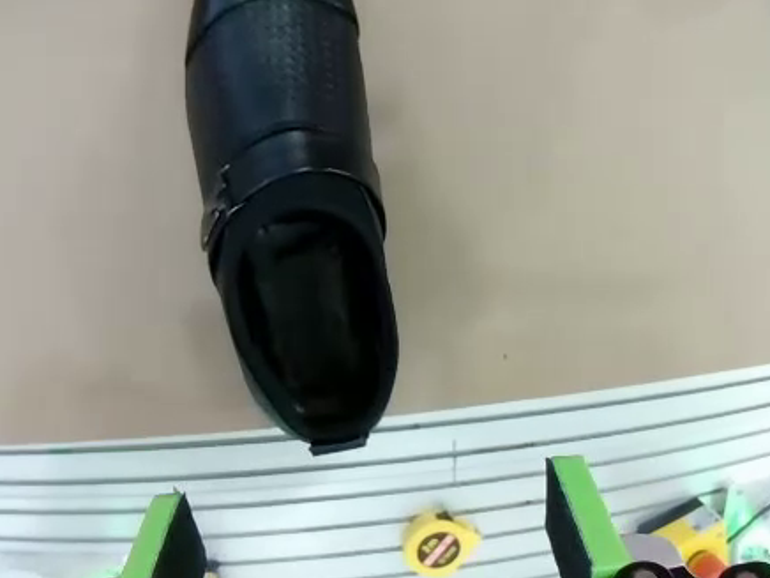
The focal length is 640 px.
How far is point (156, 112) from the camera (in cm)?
31.7
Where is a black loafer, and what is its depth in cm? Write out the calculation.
Pixel: (272, 66)
Edges: (200, 181), (374, 161)
Size in pixels = sqrt((374 - 200)^2 + (181 - 161)^2) = 175 px
True size: about 7.9 cm
Distance from the camera = focal length * true size / size in pixels = 640 * 7.9 / 175 = 28.9 cm
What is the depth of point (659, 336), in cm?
38.2
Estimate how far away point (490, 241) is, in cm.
35.5
